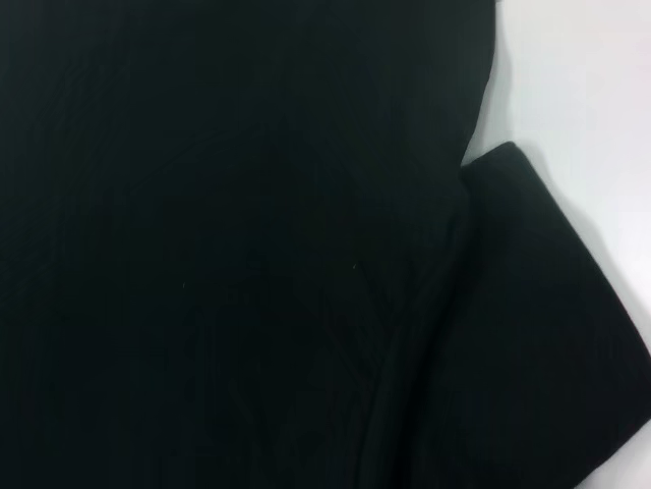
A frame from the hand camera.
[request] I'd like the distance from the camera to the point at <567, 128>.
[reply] It's roughly 25.2 cm from the lens.
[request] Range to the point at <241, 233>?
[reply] It's roughly 30.5 cm from the lens.
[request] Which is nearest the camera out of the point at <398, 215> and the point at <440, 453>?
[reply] The point at <440, 453> sits closer.
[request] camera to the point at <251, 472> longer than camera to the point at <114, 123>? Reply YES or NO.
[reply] NO.
